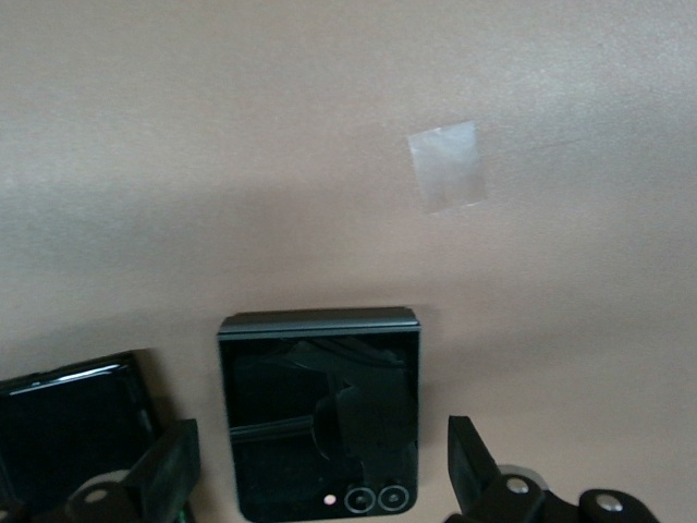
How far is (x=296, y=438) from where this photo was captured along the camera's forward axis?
156 mm

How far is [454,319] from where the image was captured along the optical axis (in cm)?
16.5

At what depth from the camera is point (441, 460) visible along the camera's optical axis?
0.18 meters

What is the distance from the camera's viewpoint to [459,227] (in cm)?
15.6

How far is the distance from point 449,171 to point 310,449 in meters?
0.11

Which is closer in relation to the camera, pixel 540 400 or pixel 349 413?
pixel 349 413

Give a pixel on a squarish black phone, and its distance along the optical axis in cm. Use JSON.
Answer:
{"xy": [319, 412], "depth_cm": 15.4}

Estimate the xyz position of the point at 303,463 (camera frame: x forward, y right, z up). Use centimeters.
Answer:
(15.9, -1.8, -7.5)

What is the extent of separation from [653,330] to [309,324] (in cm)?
14.0

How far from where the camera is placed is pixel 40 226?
14.7 centimetres

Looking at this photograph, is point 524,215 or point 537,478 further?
point 537,478

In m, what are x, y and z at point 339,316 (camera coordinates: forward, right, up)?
(0.155, -0.005, -0.018)

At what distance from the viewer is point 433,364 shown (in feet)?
0.55

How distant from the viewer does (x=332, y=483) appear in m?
0.16

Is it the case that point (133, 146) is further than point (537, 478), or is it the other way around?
point (537, 478)

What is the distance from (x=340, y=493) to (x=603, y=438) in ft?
0.38

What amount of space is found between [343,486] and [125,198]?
0.438ft

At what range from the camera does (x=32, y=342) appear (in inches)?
6.18
